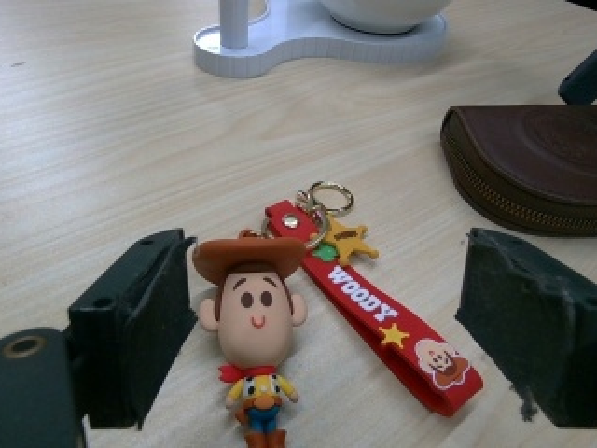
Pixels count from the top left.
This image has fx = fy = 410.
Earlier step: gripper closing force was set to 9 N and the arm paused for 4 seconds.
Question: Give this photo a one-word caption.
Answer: Keychain

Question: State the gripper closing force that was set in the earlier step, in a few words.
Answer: 9 N

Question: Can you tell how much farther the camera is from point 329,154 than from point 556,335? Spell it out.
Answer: One hundred sixty-three millimetres

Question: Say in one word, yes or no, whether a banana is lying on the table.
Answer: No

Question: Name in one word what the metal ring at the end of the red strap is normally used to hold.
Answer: Keys

